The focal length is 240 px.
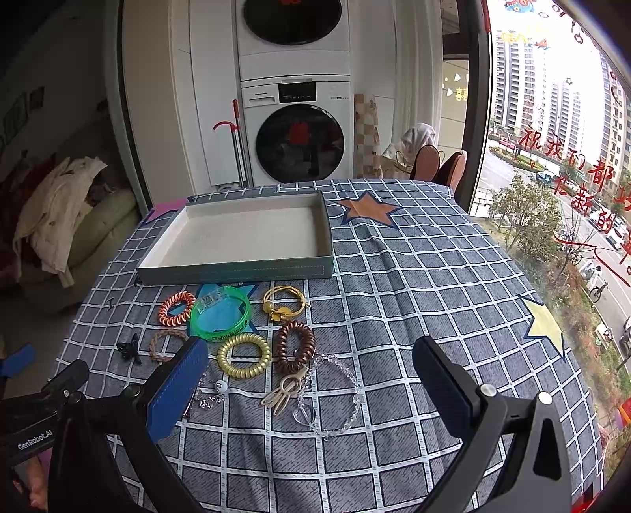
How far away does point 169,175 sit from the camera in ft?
3.19

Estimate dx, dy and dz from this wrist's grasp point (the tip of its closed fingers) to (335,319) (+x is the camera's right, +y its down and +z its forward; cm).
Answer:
(2.9, 1.9, 13.6)

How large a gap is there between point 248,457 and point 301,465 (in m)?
0.04

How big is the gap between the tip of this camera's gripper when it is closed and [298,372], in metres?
0.10

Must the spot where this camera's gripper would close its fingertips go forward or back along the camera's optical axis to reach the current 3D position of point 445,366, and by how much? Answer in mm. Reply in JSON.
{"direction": "back", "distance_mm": 55}

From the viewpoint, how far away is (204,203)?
454 millimetres

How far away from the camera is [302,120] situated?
44.79 inches

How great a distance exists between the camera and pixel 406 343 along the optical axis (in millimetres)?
234

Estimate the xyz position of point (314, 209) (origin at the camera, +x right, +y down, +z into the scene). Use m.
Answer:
(0.012, -0.116, 0.458)

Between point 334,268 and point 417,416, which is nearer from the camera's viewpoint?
point 417,416

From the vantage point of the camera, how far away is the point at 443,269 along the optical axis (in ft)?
1.03

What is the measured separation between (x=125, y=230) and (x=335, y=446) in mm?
1252

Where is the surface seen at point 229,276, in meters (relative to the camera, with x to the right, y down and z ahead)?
(-0.104, 0.009, 0.308)

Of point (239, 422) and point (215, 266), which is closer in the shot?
point (239, 422)

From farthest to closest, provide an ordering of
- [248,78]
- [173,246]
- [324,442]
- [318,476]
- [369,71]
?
[369,71]
[248,78]
[173,246]
[324,442]
[318,476]

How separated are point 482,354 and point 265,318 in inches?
10.03

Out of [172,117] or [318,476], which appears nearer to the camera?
[318,476]

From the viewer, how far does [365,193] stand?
0.51 meters

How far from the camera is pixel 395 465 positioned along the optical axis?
14.0cm

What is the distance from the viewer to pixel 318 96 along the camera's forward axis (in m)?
1.06

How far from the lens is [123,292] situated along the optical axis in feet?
1.02

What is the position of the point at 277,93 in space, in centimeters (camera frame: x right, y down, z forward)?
(-16.2, -92.3, 102.1)

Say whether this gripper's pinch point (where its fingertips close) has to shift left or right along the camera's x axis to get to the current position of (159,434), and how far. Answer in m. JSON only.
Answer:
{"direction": "left", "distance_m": 0.049}

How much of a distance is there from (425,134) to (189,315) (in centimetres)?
109.0

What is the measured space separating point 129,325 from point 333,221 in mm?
369

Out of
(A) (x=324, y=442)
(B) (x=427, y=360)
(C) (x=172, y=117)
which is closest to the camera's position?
(B) (x=427, y=360)

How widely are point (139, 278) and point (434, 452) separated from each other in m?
0.45
